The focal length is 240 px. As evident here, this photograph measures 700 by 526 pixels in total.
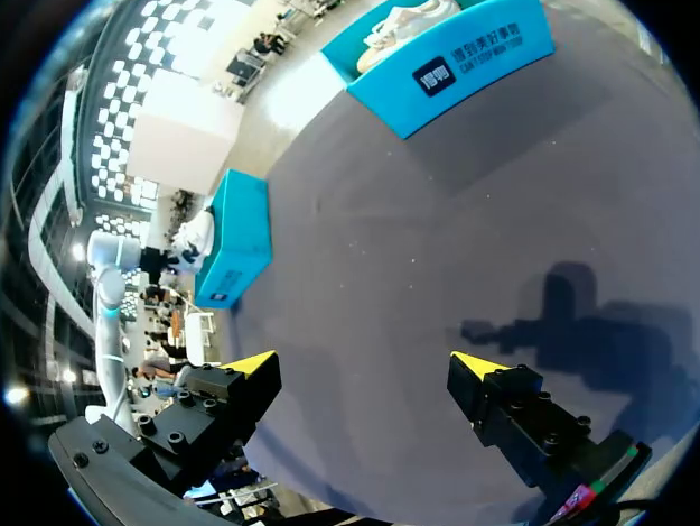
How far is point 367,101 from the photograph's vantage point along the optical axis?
275 mm

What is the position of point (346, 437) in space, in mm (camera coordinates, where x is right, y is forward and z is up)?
(-11, 337, -311)

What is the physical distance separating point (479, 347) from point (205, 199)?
6.45 meters

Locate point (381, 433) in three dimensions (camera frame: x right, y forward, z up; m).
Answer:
(0.044, 0.294, -0.264)

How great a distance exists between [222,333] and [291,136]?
2517 millimetres

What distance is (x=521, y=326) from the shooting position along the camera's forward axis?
0.20 meters

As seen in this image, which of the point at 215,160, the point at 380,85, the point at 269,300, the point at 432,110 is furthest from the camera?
the point at 215,160

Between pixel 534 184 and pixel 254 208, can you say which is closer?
pixel 534 184

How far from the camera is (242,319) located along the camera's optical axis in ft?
2.23

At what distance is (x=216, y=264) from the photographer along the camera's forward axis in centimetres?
52.3

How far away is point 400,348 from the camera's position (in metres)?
0.30

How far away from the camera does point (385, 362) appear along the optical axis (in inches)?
12.39

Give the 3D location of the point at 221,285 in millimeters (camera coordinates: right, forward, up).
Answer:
(-377, 614, -62)

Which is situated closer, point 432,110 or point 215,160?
point 432,110

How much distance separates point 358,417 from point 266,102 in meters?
5.40

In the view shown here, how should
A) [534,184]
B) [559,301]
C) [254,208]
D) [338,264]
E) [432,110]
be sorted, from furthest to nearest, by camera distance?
[254,208] > [338,264] > [432,110] > [534,184] > [559,301]

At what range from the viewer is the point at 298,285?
1.589 ft

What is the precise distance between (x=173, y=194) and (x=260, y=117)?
4.64 metres

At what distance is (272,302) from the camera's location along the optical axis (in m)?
0.55

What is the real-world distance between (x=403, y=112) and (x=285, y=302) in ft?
1.45

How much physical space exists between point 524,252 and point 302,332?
406mm

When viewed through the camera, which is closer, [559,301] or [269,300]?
[559,301]

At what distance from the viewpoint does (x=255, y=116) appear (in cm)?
410.2
